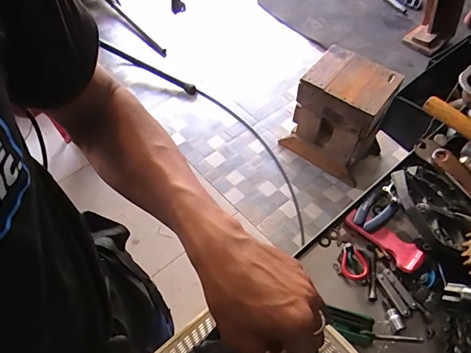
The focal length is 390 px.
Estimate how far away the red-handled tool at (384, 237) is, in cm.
55.4
